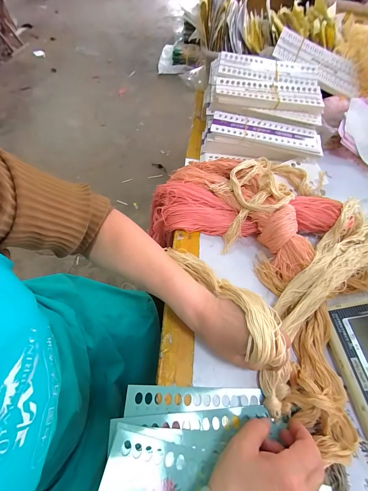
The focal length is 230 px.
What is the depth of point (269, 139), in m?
0.527
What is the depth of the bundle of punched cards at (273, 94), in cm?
58.7
